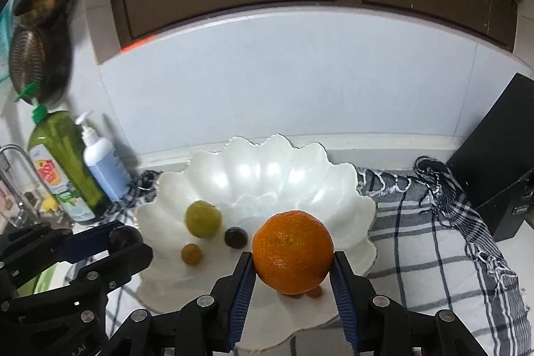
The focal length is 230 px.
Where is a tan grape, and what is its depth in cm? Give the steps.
Location: (192, 254)
Edge pixels: (183, 246), (200, 263)
Apparent size = sqrt((200 - 183)**2 + (263 - 246)**2) = 24 px
Real size ~ 2.8 cm
Distance = focal length * real size / apparent size = 230 * 2.8 / 24 = 26.8 cm
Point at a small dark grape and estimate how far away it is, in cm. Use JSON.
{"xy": [236, 236], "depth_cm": 26.1}
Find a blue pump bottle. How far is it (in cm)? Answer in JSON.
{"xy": [102, 166], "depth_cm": 27.8}
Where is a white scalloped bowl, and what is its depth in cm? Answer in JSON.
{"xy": [274, 178], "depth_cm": 33.1}
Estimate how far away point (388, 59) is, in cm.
25.4
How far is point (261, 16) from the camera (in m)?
0.22
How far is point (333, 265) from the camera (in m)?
0.11
